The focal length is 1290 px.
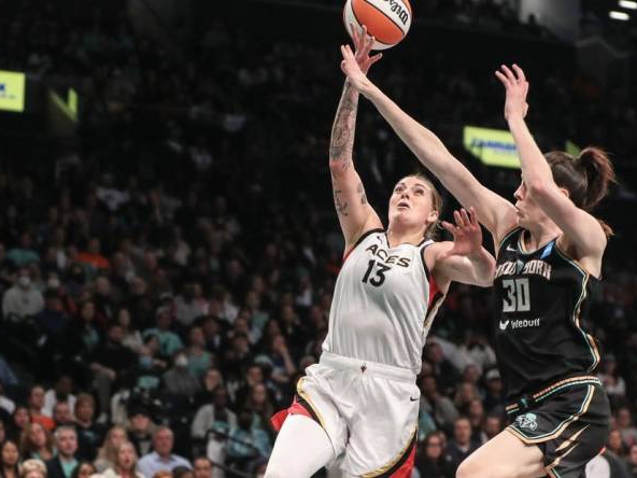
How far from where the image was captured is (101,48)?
966 inches

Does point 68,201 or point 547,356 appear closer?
point 547,356

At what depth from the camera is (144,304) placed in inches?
651

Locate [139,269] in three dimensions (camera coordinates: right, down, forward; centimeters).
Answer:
(-252, 43, 1816)

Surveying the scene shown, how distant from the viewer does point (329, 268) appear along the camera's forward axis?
802 inches

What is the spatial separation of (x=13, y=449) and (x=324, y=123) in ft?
43.3

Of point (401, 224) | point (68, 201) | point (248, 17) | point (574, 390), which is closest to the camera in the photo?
point (574, 390)

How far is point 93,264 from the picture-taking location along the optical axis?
17.5 meters

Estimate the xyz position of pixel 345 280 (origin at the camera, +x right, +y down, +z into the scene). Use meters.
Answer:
(0.15, 0.23, 7.24)

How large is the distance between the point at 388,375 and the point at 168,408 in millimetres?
7983

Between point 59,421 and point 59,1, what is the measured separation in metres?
15.2

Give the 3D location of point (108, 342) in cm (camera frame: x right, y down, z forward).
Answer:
(-251, 124, 1539)

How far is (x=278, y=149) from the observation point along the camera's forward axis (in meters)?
23.0

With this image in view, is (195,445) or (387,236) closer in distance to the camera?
(387,236)

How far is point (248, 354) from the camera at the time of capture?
16146 millimetres

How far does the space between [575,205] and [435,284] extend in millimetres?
1084

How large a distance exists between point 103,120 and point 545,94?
12398 millimetres

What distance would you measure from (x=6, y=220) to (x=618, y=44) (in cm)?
1994

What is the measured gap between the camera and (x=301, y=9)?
2997cm

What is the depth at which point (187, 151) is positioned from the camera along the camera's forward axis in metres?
22.2

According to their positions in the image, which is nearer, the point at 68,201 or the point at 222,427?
the point at 222,427

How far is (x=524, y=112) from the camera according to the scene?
6.47 metres

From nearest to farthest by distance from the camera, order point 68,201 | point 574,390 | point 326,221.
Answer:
1. point 574,390
2. point 68,201
3. point 326,221
